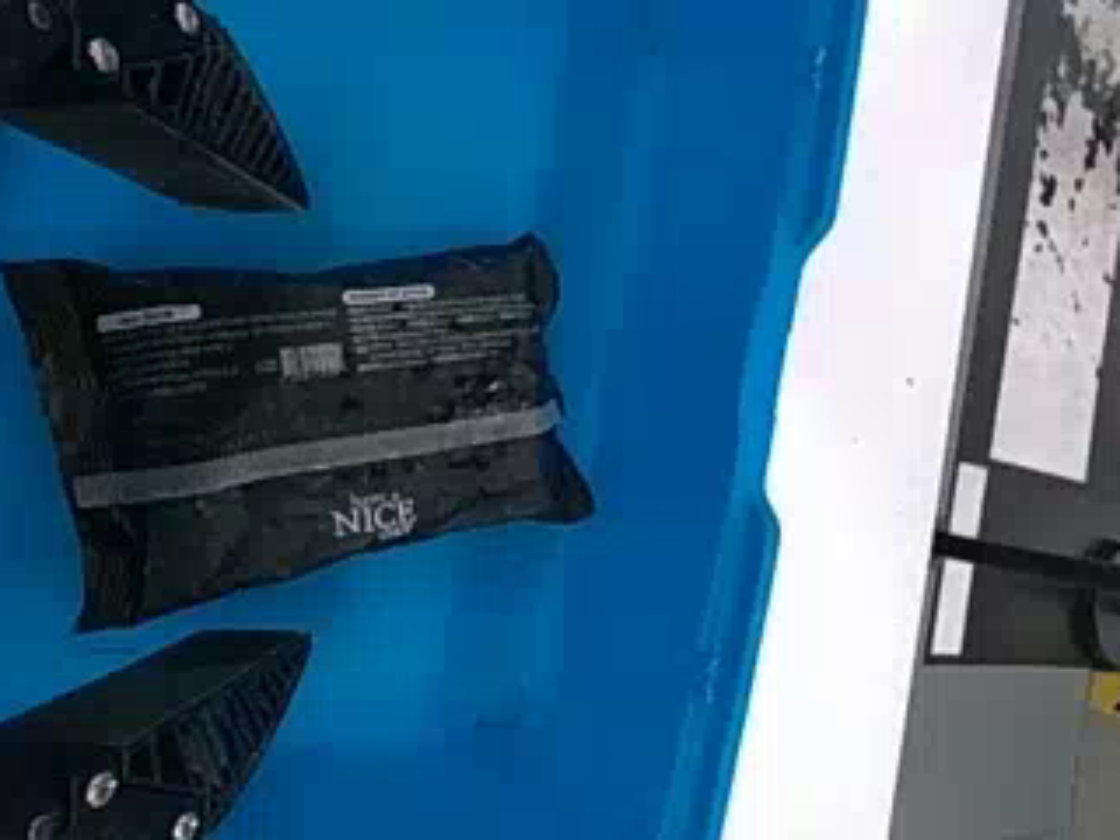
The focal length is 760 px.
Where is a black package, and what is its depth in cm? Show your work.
Pixel: (320, 414)
Edges: (56, 447), (544, 338)
Size in the image = √((544 − 56)² + (447 − 338)²) = 500 px
Real size ≈ 12.6 cm
Depth = focal length × real size / size in the image = 760 × 12.6 / 500 = 19.2 cm
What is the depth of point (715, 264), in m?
0.240
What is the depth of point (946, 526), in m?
1.605
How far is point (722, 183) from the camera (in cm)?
24.3
